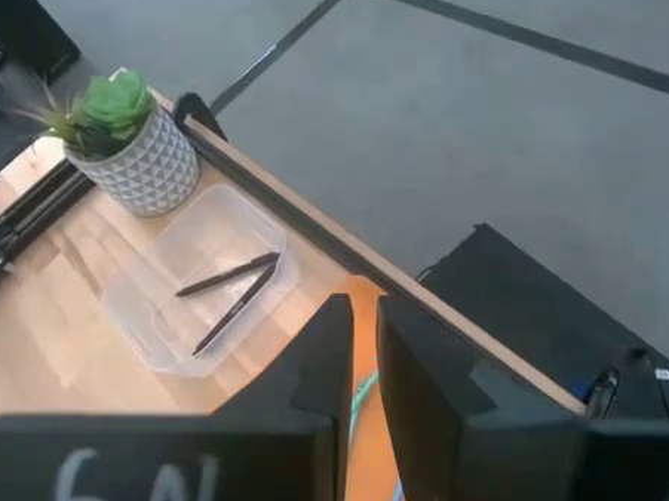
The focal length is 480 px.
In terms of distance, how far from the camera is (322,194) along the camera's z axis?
1.663 m

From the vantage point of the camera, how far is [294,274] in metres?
0.569

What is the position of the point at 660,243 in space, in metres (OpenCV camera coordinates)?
(0.873, -0.018, 1.299)

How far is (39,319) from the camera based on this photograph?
63.7 cm

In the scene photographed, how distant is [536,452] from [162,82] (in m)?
2.427

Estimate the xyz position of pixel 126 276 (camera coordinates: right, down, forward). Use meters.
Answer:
(-0.279, 0.035, 0.633)

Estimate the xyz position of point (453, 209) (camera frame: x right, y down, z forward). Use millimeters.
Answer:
(368, -128, 1505)

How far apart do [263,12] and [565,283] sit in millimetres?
1971

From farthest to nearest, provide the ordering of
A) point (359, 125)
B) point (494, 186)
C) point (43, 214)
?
point (359, 125), point (494, 186), point (43, 214)

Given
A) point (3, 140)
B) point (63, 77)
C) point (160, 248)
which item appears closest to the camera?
point (160, 248)

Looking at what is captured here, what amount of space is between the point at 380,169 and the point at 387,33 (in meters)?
0.681

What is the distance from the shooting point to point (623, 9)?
1687 millimetres

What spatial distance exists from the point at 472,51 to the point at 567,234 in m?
0.822

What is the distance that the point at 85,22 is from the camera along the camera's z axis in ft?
8.607

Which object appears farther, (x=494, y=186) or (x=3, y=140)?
(x=3, y=140)

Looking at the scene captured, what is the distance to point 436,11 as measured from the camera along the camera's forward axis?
1.929 metres

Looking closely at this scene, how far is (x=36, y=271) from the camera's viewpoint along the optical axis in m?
0.678

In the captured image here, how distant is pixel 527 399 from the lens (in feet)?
0.209

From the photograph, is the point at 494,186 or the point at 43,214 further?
the point at 494,186

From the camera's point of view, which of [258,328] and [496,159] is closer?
[258,328]

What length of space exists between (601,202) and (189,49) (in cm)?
187.7

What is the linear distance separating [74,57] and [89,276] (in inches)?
92.76

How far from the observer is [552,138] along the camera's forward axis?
1.529 metres
